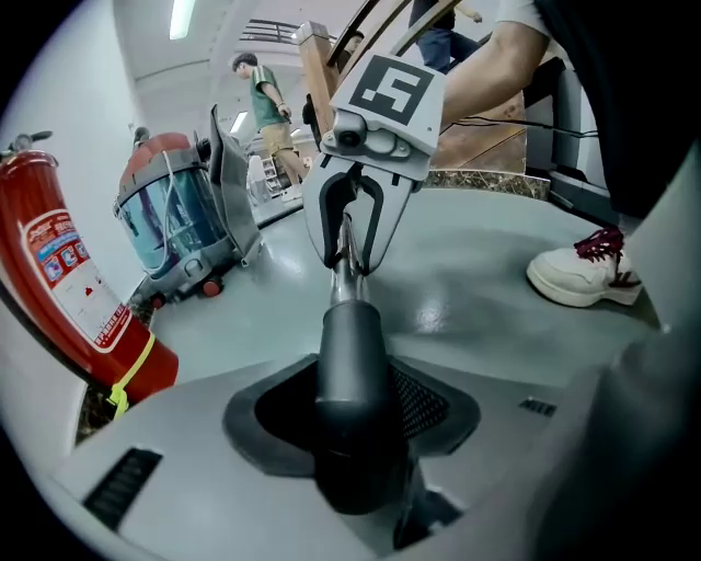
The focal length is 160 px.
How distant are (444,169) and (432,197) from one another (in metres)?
0.290

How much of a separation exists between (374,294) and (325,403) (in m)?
0.198

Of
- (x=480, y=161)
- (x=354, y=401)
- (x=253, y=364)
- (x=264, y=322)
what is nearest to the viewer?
(x=354, y=401)

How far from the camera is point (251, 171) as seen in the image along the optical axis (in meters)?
3.542

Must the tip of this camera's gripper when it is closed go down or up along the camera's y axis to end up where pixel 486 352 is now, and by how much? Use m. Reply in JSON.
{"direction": "down", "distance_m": 0.028}

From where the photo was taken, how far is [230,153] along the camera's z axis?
28.9 cm

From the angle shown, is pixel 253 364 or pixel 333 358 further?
pixel 253 364

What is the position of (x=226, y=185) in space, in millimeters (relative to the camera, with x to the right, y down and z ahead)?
(-290, -215, 302)

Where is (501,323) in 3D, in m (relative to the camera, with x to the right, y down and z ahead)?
(0.186, 0.057, 0.158)

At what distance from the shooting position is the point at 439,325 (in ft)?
0.596

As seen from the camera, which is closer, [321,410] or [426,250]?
[321,410]

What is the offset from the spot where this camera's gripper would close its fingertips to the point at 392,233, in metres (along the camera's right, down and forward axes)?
(0.032, -0.095, 0.040)

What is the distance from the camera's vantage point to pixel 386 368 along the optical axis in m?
0.082

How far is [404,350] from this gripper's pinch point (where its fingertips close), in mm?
84

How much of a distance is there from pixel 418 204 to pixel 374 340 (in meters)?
0.652

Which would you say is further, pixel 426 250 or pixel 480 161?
pixel 480 161

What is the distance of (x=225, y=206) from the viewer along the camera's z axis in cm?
30.6

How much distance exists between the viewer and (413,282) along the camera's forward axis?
0.837 feet

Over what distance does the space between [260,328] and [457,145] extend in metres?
1.090

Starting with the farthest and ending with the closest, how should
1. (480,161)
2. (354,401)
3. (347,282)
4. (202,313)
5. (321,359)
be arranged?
(480,161) > (202,313) > (347,282) > (321,359) > (354,401)

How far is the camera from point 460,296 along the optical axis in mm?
209

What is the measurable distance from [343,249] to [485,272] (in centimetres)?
24.4

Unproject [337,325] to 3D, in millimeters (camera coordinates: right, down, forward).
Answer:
(-7, 29, 96)

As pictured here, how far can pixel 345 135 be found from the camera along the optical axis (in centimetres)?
11.2

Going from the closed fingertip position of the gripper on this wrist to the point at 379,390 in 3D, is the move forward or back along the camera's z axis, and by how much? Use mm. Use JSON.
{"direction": "back", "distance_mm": 42}

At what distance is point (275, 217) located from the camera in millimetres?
898

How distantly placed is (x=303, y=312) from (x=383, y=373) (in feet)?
0.638
